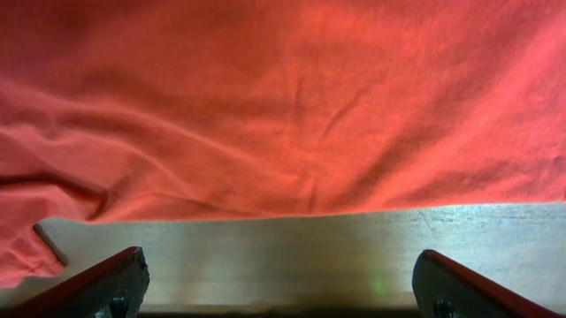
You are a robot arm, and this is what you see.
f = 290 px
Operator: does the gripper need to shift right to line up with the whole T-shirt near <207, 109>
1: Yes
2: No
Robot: 2
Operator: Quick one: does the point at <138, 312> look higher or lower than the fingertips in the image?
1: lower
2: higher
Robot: 1
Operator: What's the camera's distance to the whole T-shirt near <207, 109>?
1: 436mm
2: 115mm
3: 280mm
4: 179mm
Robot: 4
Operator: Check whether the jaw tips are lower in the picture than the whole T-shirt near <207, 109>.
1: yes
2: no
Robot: 1
